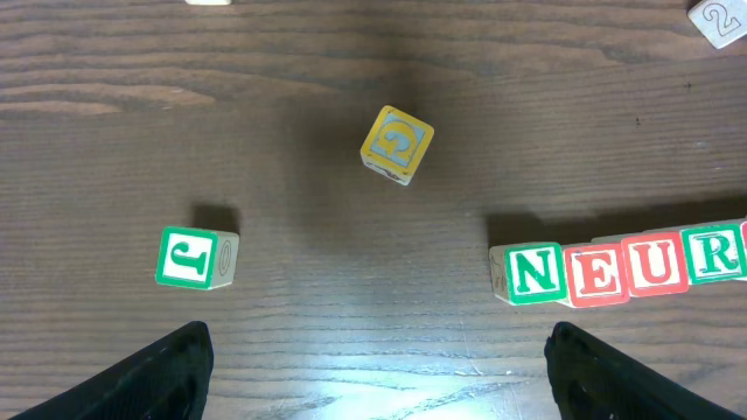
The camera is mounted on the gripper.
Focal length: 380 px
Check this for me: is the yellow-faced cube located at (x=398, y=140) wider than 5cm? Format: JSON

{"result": false}

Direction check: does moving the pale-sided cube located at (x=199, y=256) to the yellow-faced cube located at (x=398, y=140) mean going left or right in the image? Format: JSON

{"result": "right"}

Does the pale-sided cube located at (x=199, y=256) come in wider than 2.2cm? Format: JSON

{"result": true}

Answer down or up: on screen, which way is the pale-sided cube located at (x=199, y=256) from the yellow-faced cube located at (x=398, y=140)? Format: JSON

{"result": "down"}

